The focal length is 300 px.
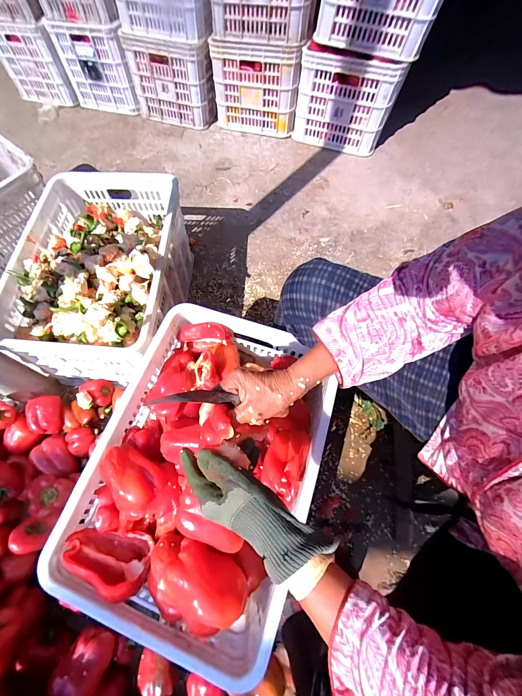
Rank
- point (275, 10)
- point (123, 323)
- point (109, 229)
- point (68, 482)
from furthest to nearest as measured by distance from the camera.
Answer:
point (275, 10) → point (109, 229) → point (68, 482) → point (123, 323)

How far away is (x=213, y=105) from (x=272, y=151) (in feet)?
1.03

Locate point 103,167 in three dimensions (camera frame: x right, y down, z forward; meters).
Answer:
(-0.690, -0.769, 1.204)

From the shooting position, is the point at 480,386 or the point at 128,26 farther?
the point at 128,26

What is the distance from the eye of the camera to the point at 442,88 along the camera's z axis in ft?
4.62

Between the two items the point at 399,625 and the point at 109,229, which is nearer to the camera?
the point at 399,625

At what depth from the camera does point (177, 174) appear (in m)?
1.17

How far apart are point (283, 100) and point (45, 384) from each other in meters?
1.36

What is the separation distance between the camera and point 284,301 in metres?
0.46

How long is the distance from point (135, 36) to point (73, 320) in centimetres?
129.1

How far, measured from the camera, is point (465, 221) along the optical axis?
44.39 inches

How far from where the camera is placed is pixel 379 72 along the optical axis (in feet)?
3.55

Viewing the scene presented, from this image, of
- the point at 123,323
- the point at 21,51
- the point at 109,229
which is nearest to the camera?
the point at 123,323

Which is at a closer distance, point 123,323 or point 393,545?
point 123,323

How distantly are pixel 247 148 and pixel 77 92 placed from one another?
86.7cm

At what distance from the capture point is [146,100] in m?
1.27

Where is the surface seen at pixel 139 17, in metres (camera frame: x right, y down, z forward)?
(-0.482, -1.266, 1.107)

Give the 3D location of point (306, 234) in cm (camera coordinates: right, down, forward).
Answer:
(14.4, -40.1, 108.5)

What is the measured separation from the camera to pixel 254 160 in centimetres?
126.4

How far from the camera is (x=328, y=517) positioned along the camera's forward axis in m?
0.71

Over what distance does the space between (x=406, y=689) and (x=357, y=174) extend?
1.41 m

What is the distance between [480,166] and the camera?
52.49 inches

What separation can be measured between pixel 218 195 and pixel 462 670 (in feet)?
4.15
